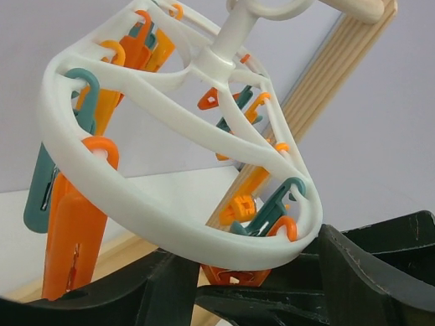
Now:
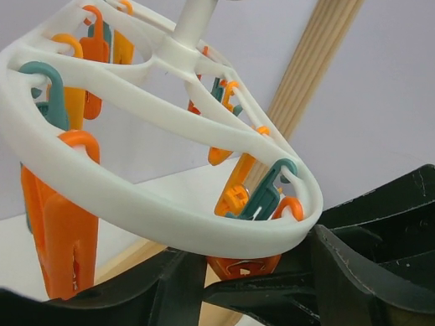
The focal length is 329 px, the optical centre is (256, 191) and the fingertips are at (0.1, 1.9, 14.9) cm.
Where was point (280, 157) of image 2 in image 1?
[291, 176]
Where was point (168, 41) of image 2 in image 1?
[206, 52]
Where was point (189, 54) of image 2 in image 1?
[224, 66]
